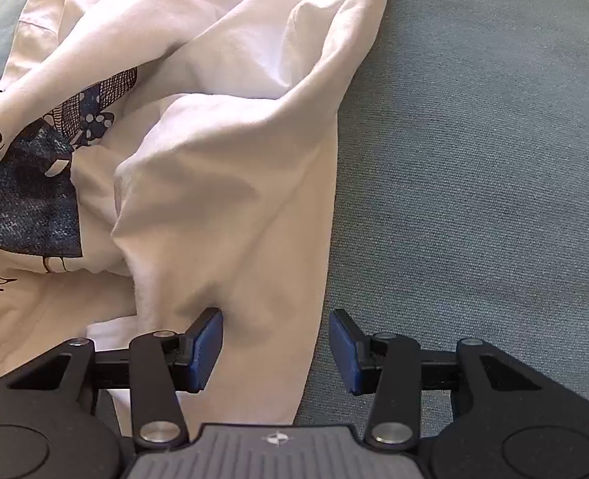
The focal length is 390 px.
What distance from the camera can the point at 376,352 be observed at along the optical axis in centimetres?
9.7

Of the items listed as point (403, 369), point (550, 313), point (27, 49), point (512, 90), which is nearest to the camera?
point (403, 369)

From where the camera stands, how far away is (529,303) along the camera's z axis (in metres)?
0.173

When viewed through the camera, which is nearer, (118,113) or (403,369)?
(403,369)

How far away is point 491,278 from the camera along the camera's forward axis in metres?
0.179

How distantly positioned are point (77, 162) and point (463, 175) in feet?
0.643

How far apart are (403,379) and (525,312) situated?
0.135 meters

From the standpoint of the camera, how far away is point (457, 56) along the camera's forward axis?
8.22 inches

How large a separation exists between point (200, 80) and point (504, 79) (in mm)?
176

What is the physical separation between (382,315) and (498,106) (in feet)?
0.448

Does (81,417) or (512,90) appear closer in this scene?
(81,417)

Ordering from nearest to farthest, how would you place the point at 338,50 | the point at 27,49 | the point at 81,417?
the point at 81,417, the point at 338,50, the point at 27,49

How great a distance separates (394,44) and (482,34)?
0.062 metres

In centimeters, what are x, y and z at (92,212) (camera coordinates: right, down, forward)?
(-9.7, -1.3, 17.2)

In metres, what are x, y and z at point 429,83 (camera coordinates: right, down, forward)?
(0.080, -0.090, 0.208)

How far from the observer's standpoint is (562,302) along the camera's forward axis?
16.9cm

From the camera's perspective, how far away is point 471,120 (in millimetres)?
198

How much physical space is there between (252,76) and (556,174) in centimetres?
17.0

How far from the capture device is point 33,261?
16.2 cm

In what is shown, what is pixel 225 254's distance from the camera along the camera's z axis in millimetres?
142

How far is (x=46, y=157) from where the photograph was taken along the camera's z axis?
0.505ft

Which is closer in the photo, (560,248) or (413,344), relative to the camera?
(413,344)

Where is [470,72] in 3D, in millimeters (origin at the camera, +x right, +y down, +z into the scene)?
(107, -99, 205)
